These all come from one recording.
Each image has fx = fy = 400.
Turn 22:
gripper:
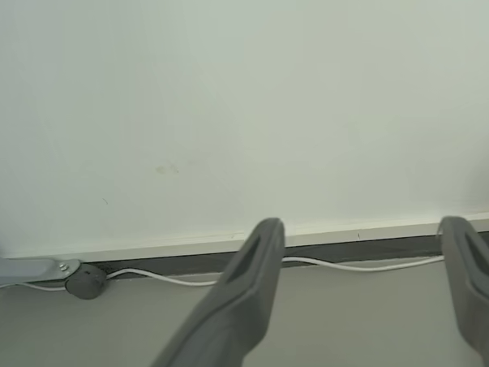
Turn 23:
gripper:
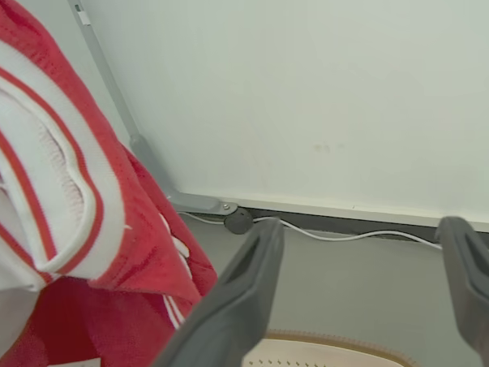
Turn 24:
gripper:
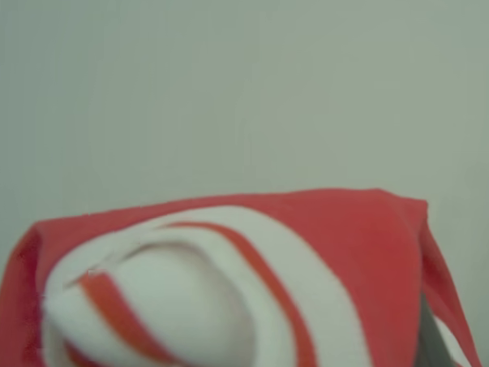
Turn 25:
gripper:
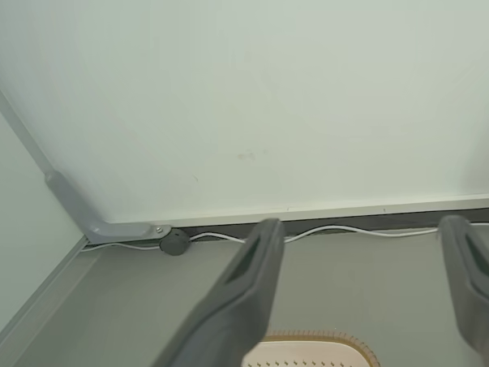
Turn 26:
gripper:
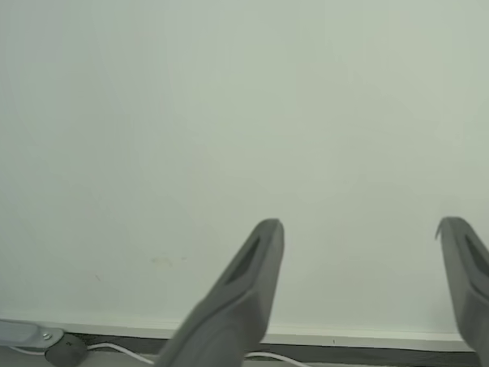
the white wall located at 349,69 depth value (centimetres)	39.8
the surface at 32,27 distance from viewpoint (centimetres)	49.4
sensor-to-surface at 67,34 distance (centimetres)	48.3
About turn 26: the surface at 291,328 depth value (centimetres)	59.3
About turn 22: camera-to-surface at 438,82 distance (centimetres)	39.3
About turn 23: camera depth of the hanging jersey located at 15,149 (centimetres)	16.6
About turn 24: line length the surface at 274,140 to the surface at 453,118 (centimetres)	18.3
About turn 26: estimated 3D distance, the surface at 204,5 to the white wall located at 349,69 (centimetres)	15.4
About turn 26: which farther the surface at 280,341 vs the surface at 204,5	surface at 280,341
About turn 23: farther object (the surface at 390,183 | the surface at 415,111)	surface at 390,183
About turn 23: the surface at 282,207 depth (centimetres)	81.2
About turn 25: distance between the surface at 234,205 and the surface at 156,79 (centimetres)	27.0
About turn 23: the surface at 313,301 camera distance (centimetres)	65.4
